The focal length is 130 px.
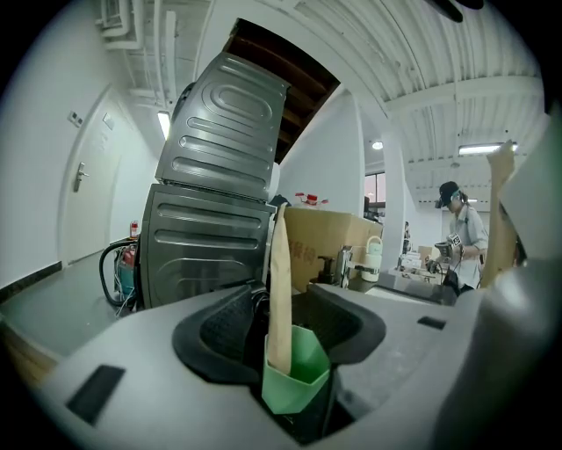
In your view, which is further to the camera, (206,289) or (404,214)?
(404,214)

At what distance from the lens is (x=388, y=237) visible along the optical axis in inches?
56.68

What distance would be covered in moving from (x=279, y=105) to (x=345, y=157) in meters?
0.865

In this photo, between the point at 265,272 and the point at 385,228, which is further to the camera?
the point at 385,228

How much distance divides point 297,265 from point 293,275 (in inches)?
2.50

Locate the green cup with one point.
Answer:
(297, 380)

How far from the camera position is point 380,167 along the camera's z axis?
9.761ft

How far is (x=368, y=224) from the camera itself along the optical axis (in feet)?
2.032

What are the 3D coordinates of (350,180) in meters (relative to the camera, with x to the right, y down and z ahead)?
(0.646, -0.395, 1.105)

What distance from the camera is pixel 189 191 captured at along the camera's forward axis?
0.418 metres

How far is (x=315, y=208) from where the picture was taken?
2.392 ft

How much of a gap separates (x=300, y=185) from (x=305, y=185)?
3.58 inches

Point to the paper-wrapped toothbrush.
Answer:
(279, 290)

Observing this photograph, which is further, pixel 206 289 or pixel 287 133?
pixel 287 133

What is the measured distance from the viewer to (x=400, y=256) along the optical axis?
122.9cm

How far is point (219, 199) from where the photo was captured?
0.483 metres

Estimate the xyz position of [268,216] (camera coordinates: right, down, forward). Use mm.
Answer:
(-56, -32, 604)

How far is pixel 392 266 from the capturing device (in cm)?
133.8

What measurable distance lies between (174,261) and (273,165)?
598 mm

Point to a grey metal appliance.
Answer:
(219,176)
